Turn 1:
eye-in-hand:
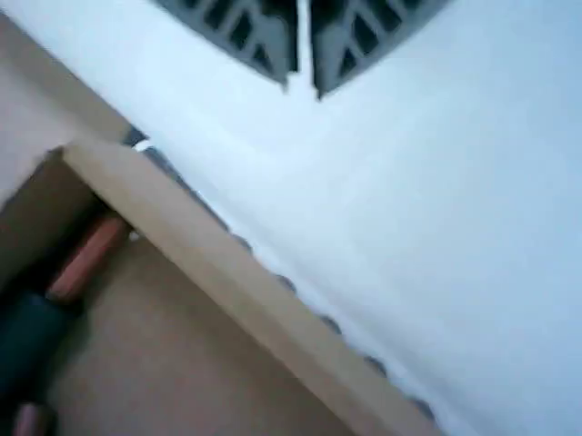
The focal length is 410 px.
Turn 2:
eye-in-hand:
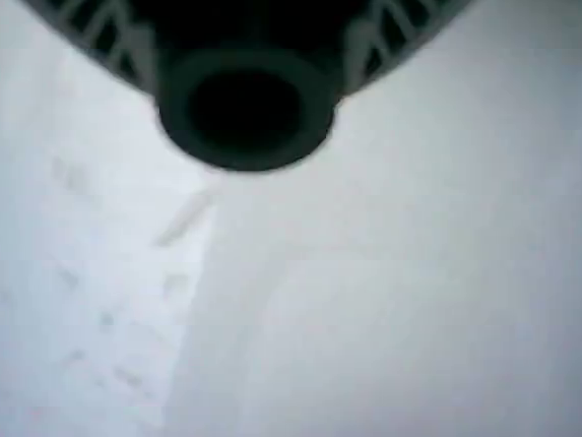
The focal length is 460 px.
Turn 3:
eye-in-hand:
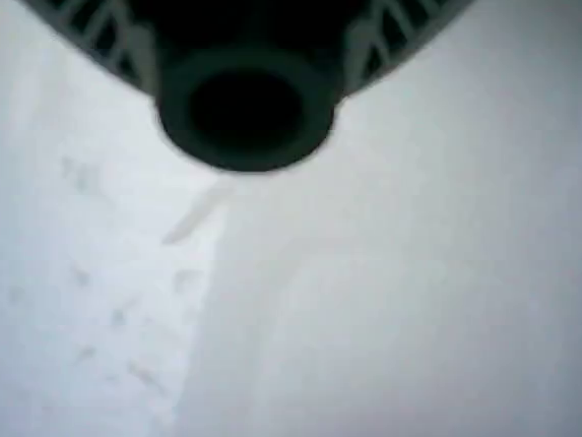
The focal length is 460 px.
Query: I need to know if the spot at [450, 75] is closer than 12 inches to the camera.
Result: yes
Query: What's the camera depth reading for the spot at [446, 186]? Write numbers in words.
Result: nine inches
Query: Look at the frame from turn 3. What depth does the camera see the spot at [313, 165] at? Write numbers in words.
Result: nine inches
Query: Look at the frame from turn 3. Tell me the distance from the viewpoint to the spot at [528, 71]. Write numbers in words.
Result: eight inches
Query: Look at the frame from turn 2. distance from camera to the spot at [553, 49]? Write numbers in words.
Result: eight inches
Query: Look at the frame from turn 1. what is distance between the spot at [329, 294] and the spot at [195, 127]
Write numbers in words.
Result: five inches
